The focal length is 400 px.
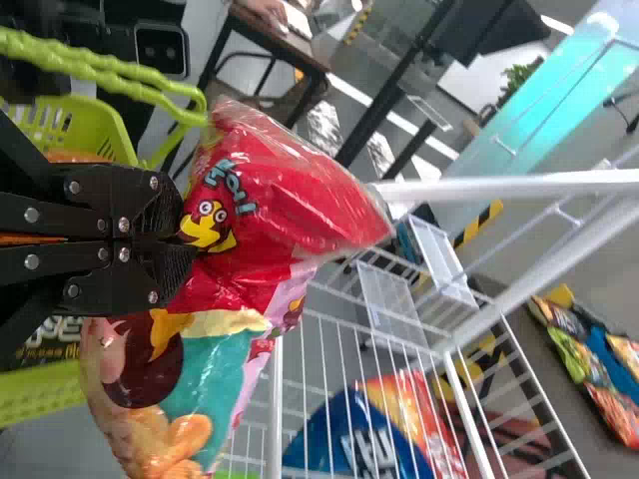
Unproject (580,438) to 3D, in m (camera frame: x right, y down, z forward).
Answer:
(0.610, 0.481, 0.927)

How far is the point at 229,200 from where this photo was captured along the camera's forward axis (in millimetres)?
166

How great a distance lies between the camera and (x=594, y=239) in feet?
1.32

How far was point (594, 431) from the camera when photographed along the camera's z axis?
3.207 feet

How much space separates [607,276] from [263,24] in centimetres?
150.5

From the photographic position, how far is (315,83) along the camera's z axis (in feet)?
4.15

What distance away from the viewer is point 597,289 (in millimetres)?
1503

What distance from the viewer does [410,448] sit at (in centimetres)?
40.5

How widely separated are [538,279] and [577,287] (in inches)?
52.12

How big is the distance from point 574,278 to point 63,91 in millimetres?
1703

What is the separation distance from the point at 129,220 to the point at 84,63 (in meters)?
0.19

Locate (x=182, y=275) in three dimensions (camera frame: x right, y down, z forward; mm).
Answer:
(-57, 16, 158)

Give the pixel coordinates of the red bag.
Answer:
[289, 200]

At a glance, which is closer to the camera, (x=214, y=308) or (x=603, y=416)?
(x=214, y=308)

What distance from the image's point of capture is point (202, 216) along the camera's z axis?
16.6 cm

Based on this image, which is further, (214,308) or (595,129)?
(595,129)

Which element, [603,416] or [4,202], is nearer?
[4,202]

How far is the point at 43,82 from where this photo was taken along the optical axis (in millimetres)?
299
